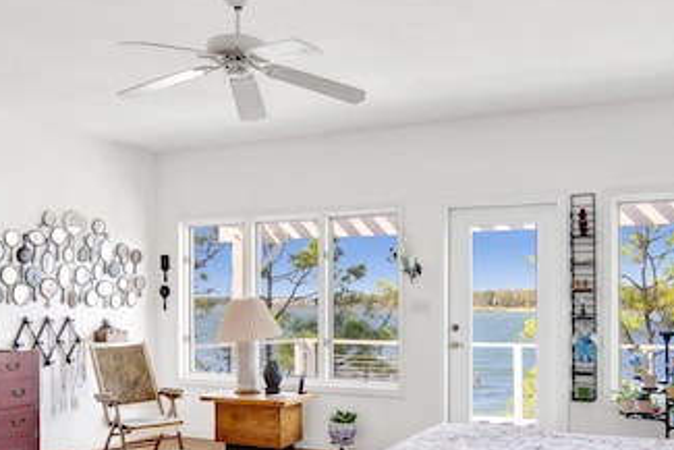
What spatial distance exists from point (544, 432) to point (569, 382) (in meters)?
1.54

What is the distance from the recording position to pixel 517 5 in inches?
143

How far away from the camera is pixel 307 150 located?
21.3 feet

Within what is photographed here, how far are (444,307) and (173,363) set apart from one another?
2790 millimetres

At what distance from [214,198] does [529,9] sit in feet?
12.9

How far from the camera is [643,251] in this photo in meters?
5.22

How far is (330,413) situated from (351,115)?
2.50 m

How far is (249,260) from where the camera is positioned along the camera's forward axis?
676cm

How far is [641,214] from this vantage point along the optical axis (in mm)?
5250

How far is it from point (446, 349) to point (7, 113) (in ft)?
12.5

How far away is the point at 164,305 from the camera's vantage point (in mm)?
7068

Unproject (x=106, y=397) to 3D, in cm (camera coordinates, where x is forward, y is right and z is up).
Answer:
(551, -173, -131)

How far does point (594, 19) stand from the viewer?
150 inches

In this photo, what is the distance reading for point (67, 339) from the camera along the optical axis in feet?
19.9

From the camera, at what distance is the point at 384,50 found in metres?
4.29

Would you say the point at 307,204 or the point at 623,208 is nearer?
the point at 623,208

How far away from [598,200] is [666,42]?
1467 millimetres

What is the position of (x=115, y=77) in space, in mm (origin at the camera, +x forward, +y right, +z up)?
(4842, -1399, 917)

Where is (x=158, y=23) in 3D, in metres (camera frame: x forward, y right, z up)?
(3.89, -0.90, 1.01)

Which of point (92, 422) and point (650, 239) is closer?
point (650, 239)
